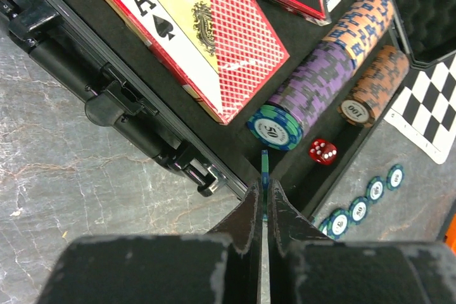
### Width of the red die please.
0.024 metres

### Which is further into the scene, the red die or the black case located at (x=72, y=34)?
The red die

